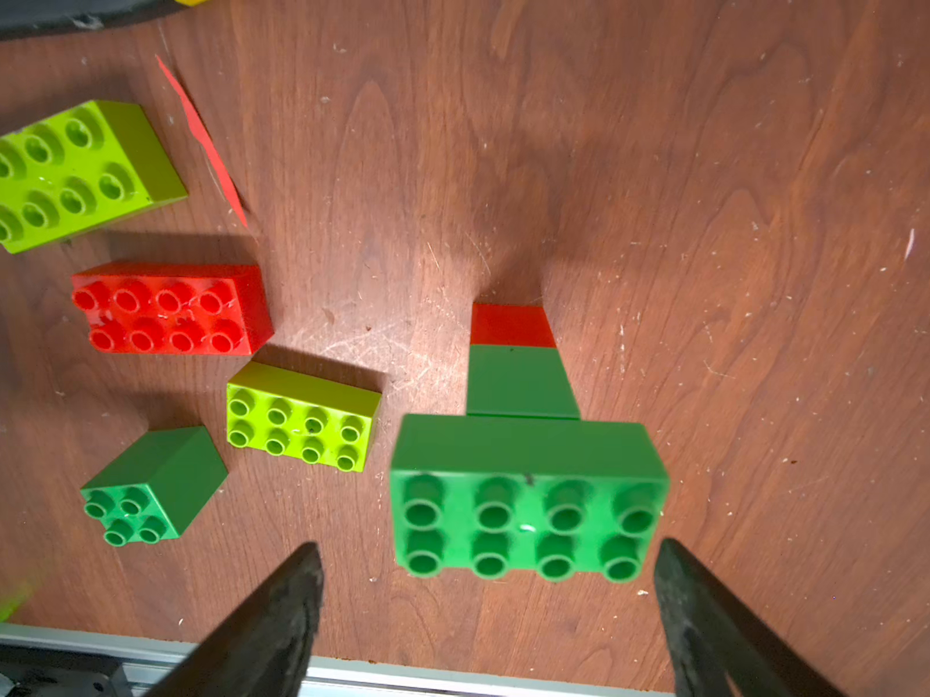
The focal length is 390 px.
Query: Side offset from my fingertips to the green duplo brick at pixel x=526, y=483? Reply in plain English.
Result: With respect to the gripper tips, the lateral displacement of the green duplo brick at pixel x=526, y=483 is 0.7 cm right.
